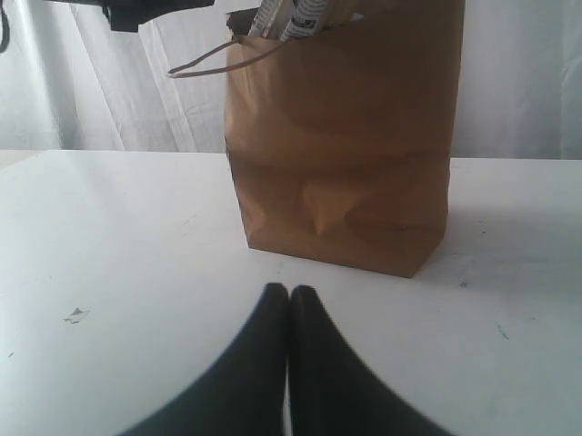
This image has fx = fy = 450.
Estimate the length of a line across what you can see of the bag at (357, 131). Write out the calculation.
Physical size ≈ 23.7 cm
Endpoints: (227, 121), (451, 139)
Size in the image = √((451 - 227)² + (139 - 121)²) = 225 px
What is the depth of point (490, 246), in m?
0.490
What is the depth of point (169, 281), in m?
0.547
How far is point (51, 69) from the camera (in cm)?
132.6
